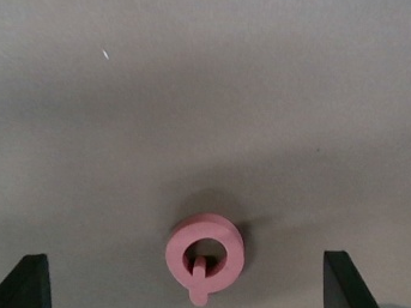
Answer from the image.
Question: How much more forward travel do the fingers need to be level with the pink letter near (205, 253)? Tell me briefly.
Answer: Still 35 millimeters.

